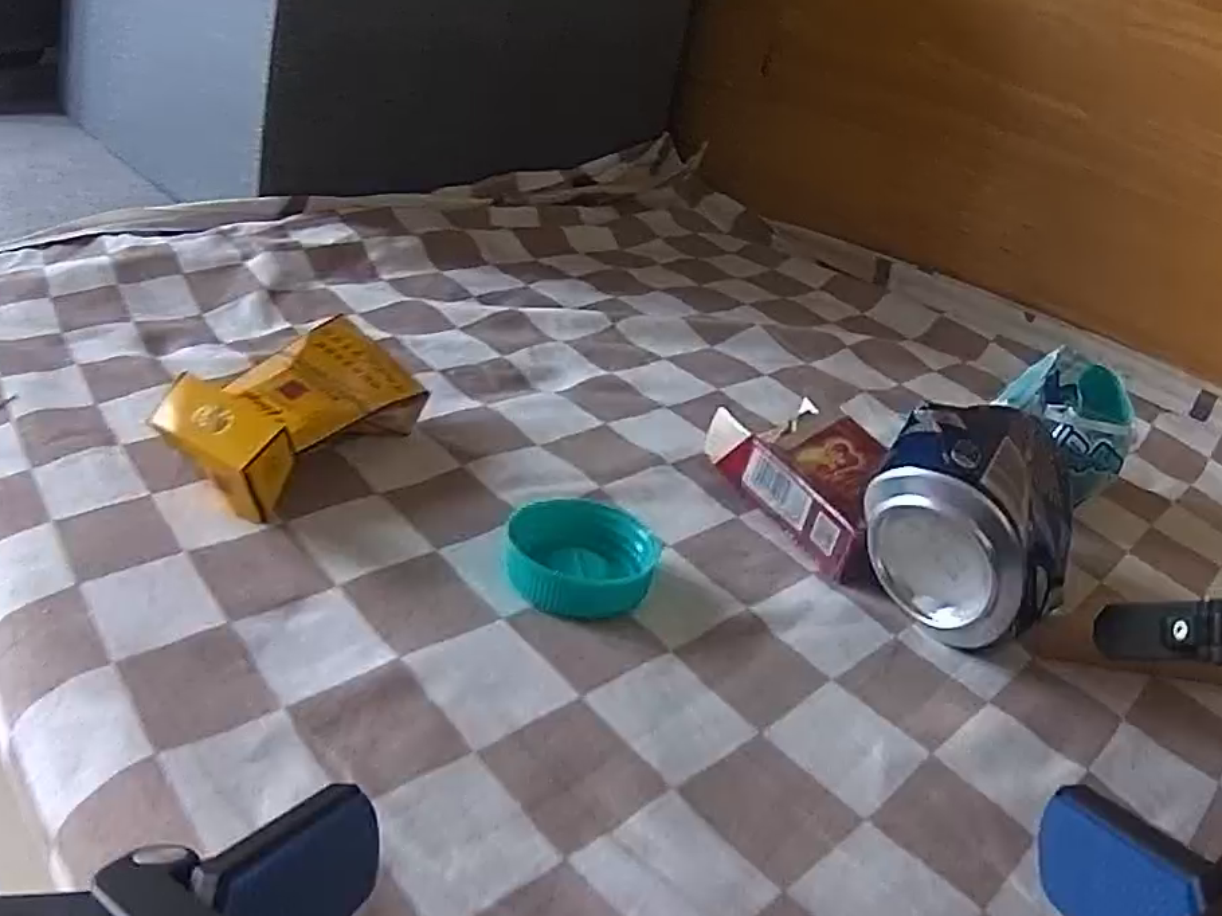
1. If a box is put right beside the teal cap @ (579, 556) on its right-hand side in the picture, is it horizontally closer to the red pack than the teal cap @ (579, 556) is?
1) yes 2) no
1
2. Which object has less sideways clearance from the picture's right border, the red pack or the teal wrapper?
1) the red pack 2) the teal wrapper
2
